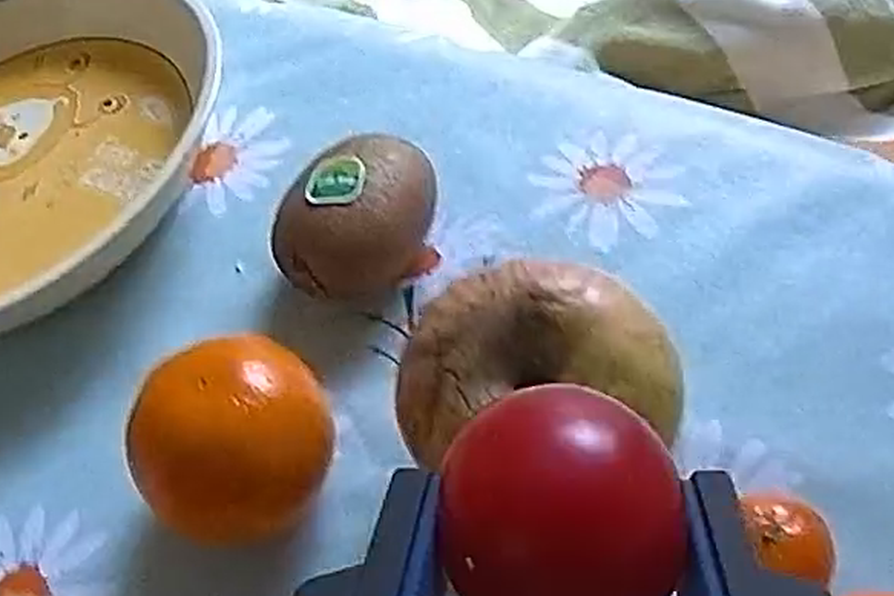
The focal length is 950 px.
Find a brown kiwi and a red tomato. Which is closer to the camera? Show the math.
Brown kiwi: at (350, 232), depth ≈ 28.5 cm
Red tomato: at (563, 507), depth ≈ 10.5 cm
Depths: 10.5 < 28.5
Answer: red tomato
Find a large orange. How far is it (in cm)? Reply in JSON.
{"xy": [230, 432], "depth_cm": 22.7}
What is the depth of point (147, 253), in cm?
32.4
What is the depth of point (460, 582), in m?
0.111
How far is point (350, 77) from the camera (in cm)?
37.9
